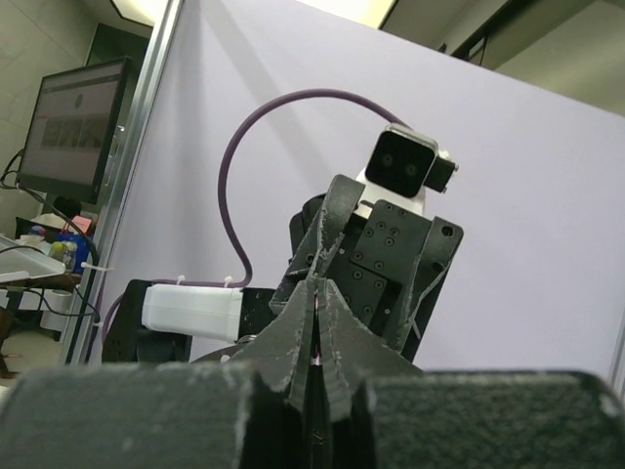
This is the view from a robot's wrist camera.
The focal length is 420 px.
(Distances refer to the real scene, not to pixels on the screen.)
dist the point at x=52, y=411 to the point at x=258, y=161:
73.7 cm
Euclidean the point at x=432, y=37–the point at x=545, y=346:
284.3 cm
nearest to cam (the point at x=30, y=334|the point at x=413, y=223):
the point at x=413, y=223
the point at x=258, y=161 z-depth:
75.1 cm
